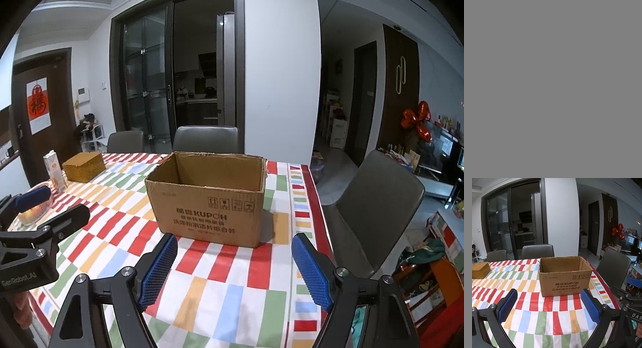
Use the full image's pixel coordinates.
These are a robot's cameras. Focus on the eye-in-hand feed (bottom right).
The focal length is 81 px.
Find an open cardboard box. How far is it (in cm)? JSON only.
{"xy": [565, 281], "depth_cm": 32.8}
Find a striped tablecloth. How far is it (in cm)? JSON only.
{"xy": [529, 302], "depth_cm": 35.5}
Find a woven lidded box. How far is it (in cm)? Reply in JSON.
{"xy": [479, 270], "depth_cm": 48.5}
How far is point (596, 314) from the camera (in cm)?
6.3
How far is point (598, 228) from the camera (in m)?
2.15
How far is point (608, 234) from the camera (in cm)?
187.4
